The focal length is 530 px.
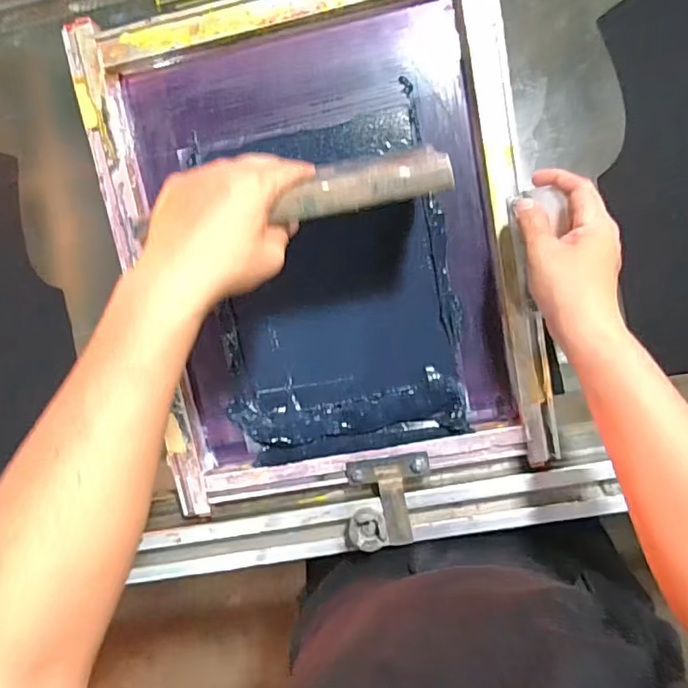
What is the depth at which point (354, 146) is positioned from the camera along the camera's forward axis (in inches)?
20.74

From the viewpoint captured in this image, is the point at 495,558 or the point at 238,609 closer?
the point at 495,558

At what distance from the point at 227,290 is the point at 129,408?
9.8 centimetres

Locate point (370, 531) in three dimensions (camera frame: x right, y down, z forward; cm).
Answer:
(2.6, 19.0, 54.4)

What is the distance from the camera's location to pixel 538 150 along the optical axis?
57.3 cm

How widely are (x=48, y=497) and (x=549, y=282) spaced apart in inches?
14.59

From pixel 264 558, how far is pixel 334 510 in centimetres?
9.3

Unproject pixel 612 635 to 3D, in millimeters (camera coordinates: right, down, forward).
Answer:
(189, 205, 387)

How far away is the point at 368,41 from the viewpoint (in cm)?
51.1

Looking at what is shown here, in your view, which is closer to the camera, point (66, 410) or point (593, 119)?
point (66, 410)

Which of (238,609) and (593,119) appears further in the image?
(238,609)

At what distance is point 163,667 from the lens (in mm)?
1389

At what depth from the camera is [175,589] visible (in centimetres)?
136.5

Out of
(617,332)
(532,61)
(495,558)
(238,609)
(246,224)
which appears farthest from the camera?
(238,609)

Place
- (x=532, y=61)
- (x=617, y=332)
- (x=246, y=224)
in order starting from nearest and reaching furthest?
1. (x=246, y=224)
2. (x=617, y=332)
3. (x=532, y=61)

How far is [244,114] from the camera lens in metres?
0.53

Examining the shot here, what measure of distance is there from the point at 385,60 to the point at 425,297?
231 mm

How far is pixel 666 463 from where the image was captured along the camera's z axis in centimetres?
35.4

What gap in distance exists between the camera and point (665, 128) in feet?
1.85

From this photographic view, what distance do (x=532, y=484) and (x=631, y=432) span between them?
0.632 feet

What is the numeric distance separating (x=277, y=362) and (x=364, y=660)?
0.30 m

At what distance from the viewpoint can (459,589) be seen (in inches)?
15.73

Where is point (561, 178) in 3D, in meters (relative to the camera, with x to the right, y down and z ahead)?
(0.183, -0.140, 0.459)
